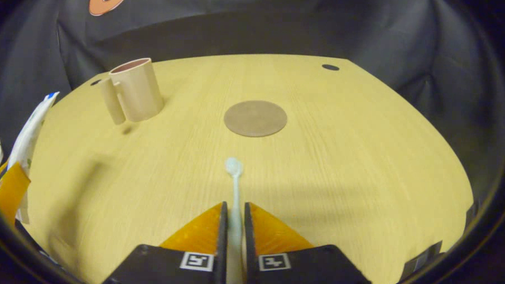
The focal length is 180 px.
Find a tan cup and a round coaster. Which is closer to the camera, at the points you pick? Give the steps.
Tan cup: at (129, 87), depth ≈ 23.7 cm
Round coaster: at (256, 118), depth ≈ 27.0 cm
Comparison: 23.7 < 27.0
Closer: tan cup
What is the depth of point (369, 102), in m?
0.30
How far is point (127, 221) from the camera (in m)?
0.13
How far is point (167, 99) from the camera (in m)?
0.35
